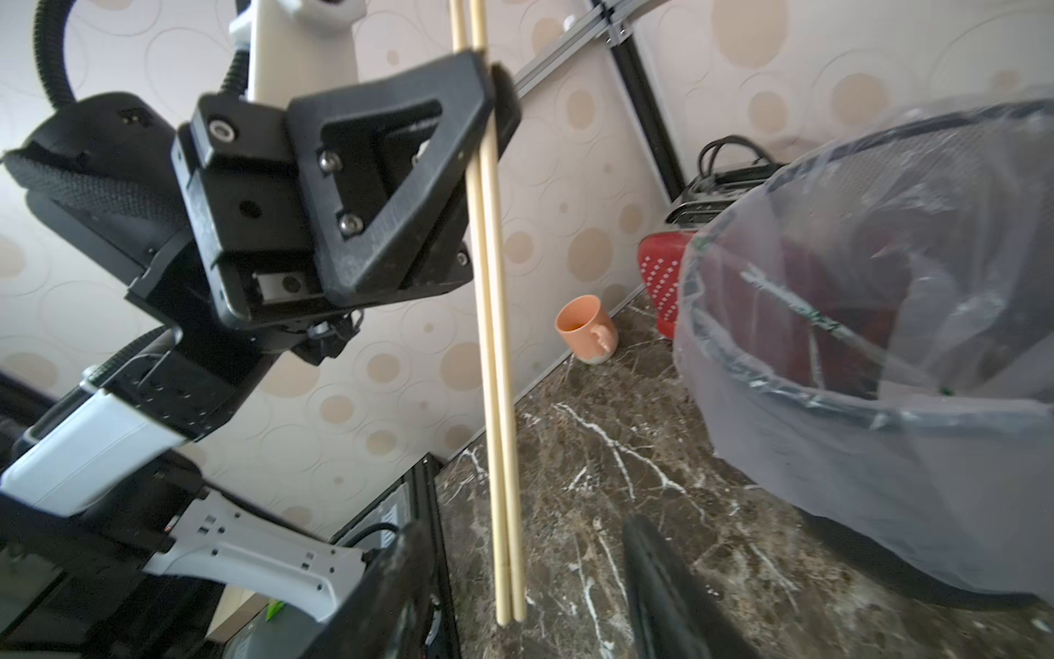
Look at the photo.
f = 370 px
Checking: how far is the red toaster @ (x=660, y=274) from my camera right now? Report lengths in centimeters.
51.7 centimeters

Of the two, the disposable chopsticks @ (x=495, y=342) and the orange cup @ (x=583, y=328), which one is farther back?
The orange cup

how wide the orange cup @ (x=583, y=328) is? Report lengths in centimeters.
8.6 centimeters

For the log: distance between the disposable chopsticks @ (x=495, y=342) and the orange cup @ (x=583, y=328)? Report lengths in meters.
0.515 meters

